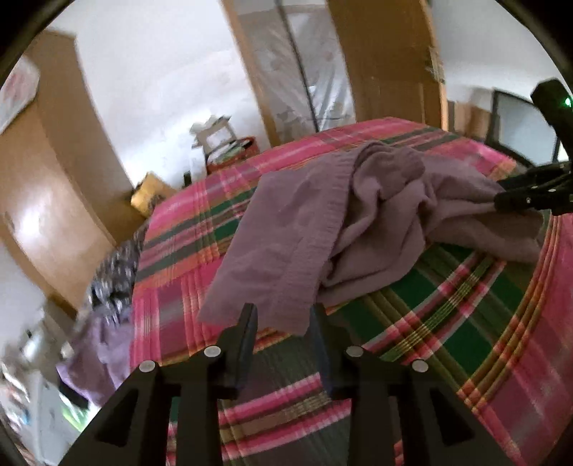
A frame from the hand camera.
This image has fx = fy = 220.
Looking at this photo, what's the depth of the surface at column 326, row 289? (in m) Answer: Roughly 0.176 metres
How far is the surface at column 223, row 117 to the surface at column 424, row 178? (in m) Answer: Roughly 1.275 metres
How much is the distance from the surface at column 326, row 289 to the surface at column 220, row 413? (in m) Answer: Roughly 0.133 metres
Of the surface at column 432, row 296 and the surface at column 277, row 158, which sits deeper in the scene? Answer: The surface at column 277, row 158
